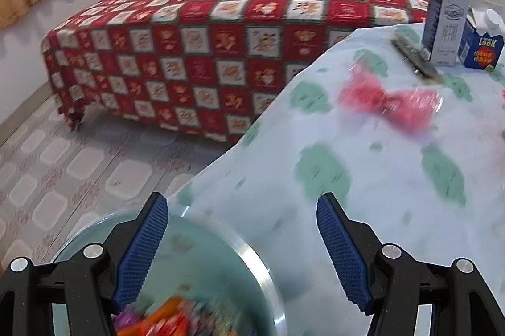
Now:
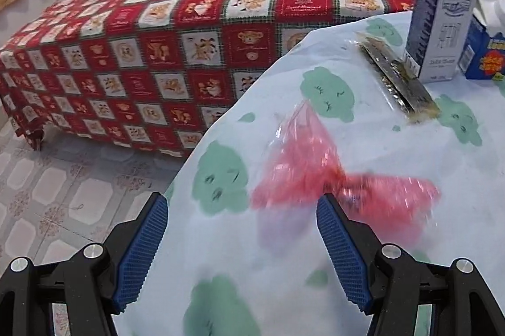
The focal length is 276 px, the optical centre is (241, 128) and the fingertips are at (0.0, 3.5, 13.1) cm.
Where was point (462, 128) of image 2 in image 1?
[459, 90]
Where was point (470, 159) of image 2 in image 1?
[463, 107]
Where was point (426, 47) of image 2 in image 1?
[434, 39]
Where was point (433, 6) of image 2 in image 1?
[438, 12]
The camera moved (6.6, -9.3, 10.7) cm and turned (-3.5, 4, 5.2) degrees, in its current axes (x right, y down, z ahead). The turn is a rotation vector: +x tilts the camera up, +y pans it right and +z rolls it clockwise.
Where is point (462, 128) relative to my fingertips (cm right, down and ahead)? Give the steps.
In image 1: (459, 90)
Lens distortion: too large to triangulate
Depth by eye: about 18.8 cm
Right of the camera: about 19.8 cm
Down from the camera: about 0.0 cm
Offset = (right, down, depth) - fingertips = (19.8, 0.0, 18.8) - (0.0, 3.5, 13.1) = (19.8, -3.5, 5.7) cm
Between the fingers? no
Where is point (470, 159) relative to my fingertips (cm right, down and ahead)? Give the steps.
In image 1: (463, 107)
Lens distortion: too large to triangulate
Depth by eye: about 16.7 cm
Right of the camera: about 18.7 cm
Down from the camera: about 2.5 cm
Offset = (right, down, depth) - fingertips = (18.7, 2.5, 16.7) - (0.0, 3.5, 13.1) = (18.7, -1.0, 3.6) cm
Between the fingers? no
